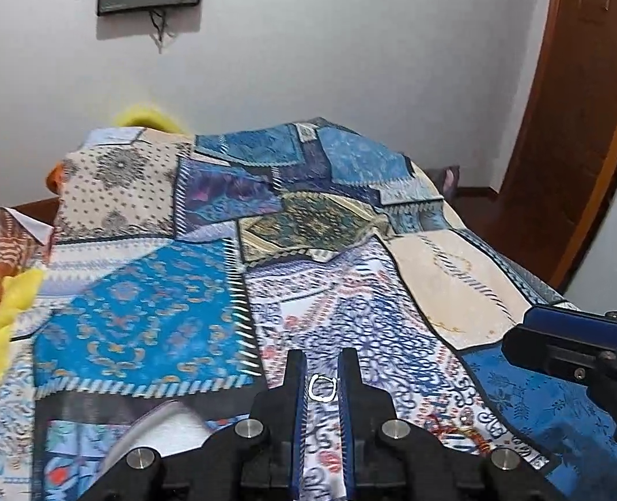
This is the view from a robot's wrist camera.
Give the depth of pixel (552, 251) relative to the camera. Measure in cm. 168.1
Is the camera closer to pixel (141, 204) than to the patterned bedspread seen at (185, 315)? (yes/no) no
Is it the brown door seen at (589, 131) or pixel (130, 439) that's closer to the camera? pixel (130, 439)
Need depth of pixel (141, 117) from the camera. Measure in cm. 125.9
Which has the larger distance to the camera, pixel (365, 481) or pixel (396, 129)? pixel (396, 129)
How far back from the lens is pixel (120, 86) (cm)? 116.7
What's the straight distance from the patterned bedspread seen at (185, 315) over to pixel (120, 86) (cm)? 128.2
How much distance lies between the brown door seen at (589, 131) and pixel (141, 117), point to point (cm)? 215.9
